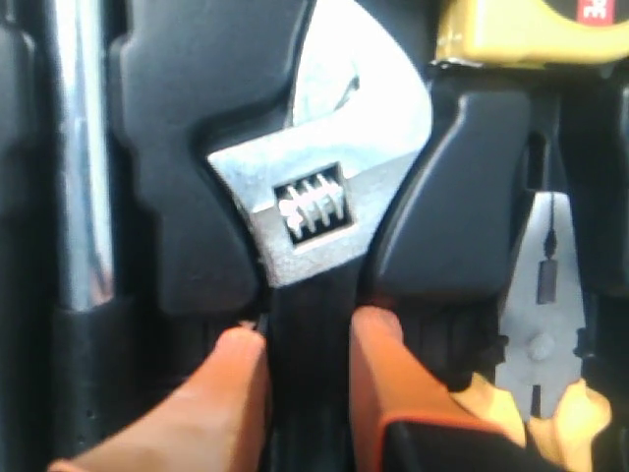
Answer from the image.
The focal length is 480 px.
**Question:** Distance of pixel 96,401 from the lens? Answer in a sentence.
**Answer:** Pixel 96,401 is at a depth of 9.8 cm.

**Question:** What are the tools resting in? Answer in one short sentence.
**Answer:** They are resting in a black molded tray with shaped recesses.

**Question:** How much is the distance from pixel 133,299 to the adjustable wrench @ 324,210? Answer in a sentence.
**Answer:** The vector from pixel 133,299 to the adjustable wrench @ 324,210 has a length of 4.4 cm.

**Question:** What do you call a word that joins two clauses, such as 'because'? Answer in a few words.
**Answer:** A conjunction

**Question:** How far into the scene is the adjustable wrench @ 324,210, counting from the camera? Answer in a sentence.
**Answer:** The z-distance from the camera to the adjustable wrench @ 324,210 is 10.1 cm.

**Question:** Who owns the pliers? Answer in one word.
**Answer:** Unknown

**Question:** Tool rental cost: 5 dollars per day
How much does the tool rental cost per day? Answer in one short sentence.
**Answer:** The tool rental costs 5 dollars per day.

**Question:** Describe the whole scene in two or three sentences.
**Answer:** Several hand tools sit in a black molded tray, with an adjustable wrench in the middle and pliers with yellow handles on the right. A shiny metal rod is on the left and part of a yellow object shows at the top right. Two orange gripper fingers reach in from the bottom on either side of the wrench's dark handle.

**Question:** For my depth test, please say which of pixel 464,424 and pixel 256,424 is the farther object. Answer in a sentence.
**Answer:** Comparing how far pixel 464,424 and pixel 256,424 are from the camera, the farther is pixel 256,424.

